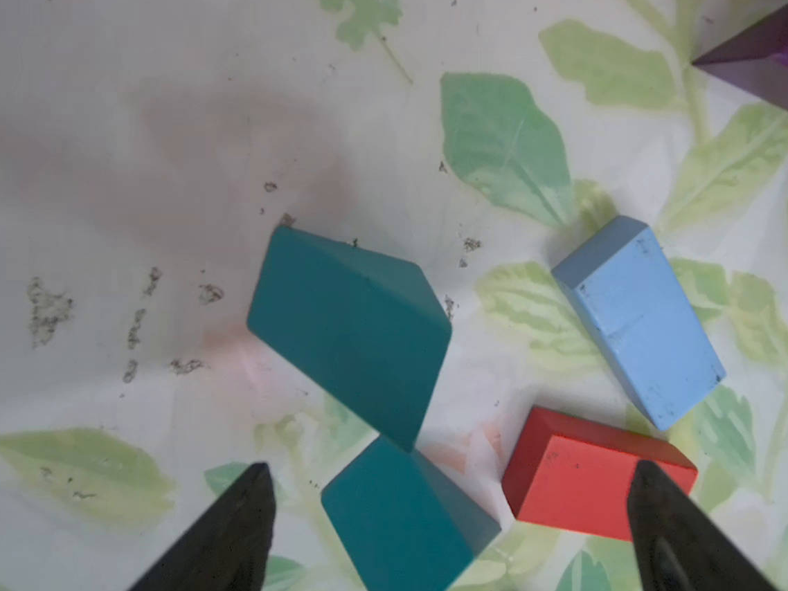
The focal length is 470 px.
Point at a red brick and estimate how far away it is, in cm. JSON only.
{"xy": [584, 487], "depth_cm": 14.8}
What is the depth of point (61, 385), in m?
0.118
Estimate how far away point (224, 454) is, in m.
0.131
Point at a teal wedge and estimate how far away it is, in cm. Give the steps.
Pixel: (403, 531)
Endpoints: (335, 477), (450, 584)
Apparent span = sqrt((450 - 335)**2 + (584 - 477)**2) = 157 px
Real span ~ 4.3 cm
Depth = focal length * real span / apparent span = 470 * 4.3 / 157 = 12.9 cm
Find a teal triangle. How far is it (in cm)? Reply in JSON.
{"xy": [345, 323], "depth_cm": 10.8}
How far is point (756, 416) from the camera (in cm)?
17.9
